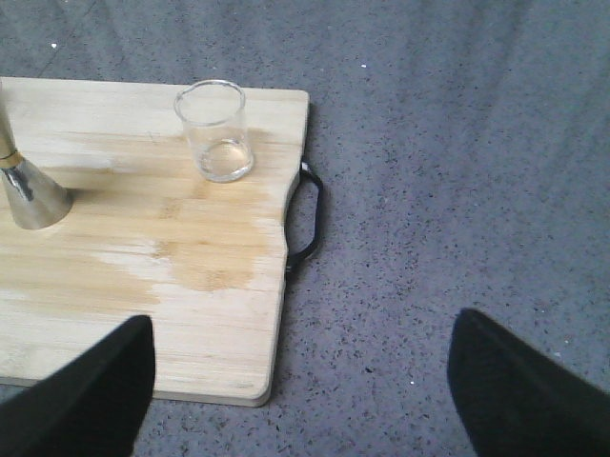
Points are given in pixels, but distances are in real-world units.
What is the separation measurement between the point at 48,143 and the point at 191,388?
25.1 centimetres

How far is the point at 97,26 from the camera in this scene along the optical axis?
536 millimetres

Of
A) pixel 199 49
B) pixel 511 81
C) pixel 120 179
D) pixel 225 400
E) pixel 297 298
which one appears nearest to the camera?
pixel 225 400

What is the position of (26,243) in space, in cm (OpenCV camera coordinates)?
(-19.5, 1.7, 32.4)

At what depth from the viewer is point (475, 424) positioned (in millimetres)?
105

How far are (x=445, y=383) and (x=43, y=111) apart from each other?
392 mm

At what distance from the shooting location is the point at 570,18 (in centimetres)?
52.7

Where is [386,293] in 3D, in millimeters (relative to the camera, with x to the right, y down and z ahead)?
(52, 50, 313)

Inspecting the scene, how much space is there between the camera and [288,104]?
0.414m

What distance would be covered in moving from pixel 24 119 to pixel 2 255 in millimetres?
147

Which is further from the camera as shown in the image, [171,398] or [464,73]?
[464,73]

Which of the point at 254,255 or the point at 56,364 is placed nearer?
the point at 56,364

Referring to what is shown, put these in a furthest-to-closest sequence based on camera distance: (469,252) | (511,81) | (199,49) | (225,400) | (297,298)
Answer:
(199,49) > (511,81) > (469,252) > (297,298) > (225,400)

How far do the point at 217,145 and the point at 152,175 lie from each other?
0.068 meters

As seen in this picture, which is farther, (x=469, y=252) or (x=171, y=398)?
(x=469, y=252)

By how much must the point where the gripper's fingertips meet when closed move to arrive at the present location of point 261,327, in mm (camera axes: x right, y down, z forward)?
(-29, 34, 164)

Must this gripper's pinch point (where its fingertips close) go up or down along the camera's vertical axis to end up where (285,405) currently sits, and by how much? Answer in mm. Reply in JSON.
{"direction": "down", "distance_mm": 75}

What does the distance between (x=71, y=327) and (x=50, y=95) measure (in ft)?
0.804

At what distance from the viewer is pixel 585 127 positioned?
414mm

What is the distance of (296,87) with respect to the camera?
1.505 ft

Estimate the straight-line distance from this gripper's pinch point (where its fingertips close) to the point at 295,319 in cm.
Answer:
18.8

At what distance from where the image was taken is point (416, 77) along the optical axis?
46.4 cm

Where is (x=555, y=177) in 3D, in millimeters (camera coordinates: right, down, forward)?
(198, -33, 377)

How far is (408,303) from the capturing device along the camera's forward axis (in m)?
0.308

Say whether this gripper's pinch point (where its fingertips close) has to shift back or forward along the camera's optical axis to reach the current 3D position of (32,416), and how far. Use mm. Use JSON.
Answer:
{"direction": "back", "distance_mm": 45}

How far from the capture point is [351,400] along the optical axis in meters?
0.270
